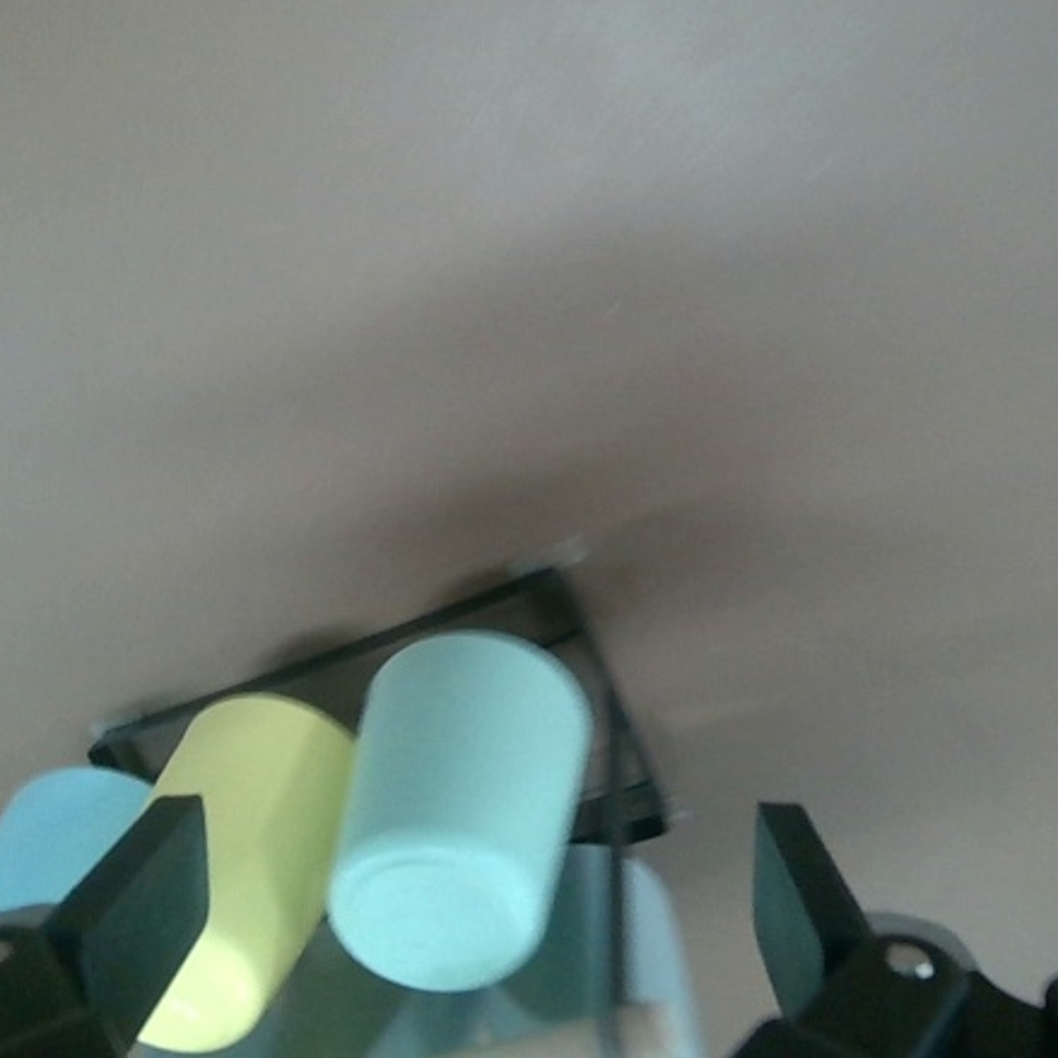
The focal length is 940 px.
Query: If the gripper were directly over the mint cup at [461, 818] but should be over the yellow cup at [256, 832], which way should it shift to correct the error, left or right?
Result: left
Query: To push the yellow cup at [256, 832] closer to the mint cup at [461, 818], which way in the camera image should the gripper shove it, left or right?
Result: right
